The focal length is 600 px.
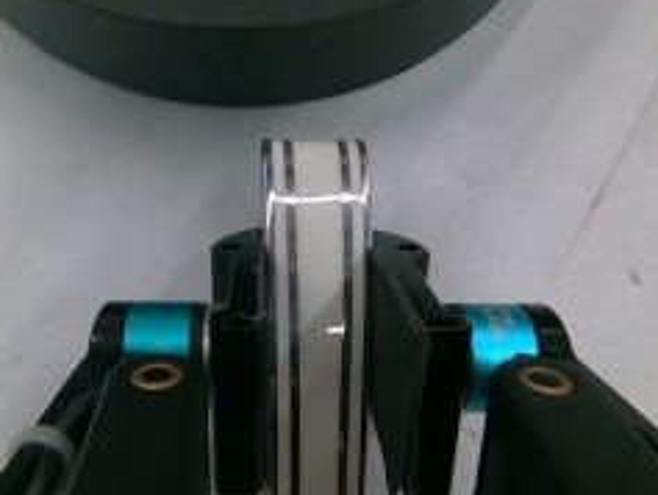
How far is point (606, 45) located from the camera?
0.139m

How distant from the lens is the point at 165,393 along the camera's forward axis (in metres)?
0.065

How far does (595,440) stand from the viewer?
62mm

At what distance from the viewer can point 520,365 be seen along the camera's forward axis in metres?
0.074

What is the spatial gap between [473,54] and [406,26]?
0.028 meters

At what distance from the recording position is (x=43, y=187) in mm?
117

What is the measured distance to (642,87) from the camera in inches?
5.41

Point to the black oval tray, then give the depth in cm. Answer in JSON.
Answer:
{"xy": [223, 45], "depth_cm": 10.2}

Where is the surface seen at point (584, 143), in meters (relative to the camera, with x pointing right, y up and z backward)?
(0.053, 0.022, -0.133)

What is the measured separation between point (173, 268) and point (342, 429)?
0.050 m

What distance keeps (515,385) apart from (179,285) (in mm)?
69

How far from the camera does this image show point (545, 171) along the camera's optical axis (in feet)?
0.429

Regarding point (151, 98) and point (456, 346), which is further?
point (151, 98)

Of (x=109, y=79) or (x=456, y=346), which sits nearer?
(x=456, y=346)

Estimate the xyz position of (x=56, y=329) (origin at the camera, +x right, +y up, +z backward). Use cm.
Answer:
(-5.3, -1.6, -11.2)

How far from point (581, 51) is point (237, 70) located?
77 millimetres

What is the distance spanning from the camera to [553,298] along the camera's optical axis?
125mm
